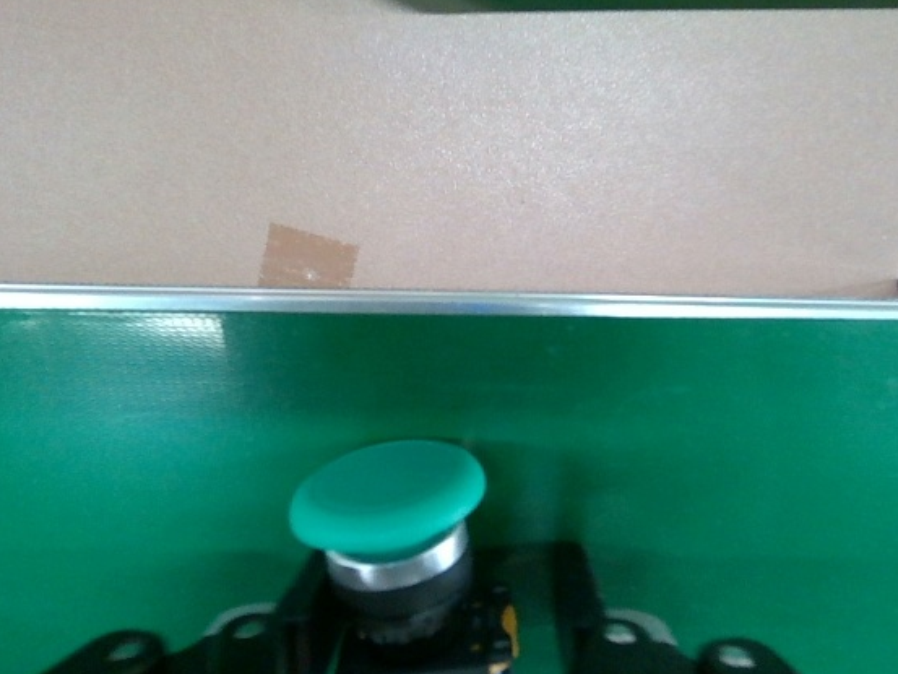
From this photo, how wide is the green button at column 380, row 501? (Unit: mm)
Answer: Maybe 36 millimetres.
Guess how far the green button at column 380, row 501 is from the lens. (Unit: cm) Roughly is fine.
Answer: The depth is 12 centimetres.
